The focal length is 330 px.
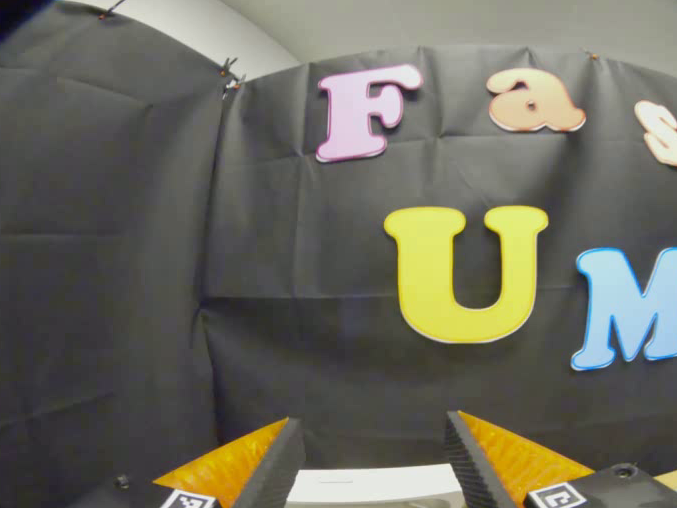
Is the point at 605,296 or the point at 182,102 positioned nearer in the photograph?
the point at 605,296

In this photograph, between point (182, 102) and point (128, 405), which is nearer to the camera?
point (128, 405)

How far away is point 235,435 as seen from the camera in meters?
0.769

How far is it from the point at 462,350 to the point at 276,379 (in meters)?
0.469

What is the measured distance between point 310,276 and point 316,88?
66.4 cm

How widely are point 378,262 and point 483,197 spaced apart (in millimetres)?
294

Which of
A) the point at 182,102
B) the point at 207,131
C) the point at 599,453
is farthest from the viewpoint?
the point at 207,131

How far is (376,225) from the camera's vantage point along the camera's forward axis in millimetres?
732

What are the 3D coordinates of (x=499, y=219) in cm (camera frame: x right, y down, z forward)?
(34.4, -9.1, 62.3)

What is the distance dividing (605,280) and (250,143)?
104.6 cm

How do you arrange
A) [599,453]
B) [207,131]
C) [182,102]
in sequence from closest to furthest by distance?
[599,453], [182,102], [207,131]

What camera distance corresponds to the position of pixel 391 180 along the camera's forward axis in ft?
2.429

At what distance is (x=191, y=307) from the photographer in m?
0.805

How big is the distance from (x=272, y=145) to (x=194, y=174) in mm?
251

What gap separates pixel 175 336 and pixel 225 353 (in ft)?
0.496

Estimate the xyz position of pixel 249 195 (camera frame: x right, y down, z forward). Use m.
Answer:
(-0.252, -0.189, 0.865)

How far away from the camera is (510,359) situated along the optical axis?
23.34 inches

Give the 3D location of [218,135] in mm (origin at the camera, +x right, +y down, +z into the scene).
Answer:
(-409, -457, 959)

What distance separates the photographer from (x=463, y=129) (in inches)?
27.63

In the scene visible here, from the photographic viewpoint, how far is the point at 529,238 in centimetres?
59.7

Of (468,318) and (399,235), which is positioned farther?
(399,235)

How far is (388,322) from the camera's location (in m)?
0.689

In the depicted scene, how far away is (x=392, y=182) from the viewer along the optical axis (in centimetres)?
73.8
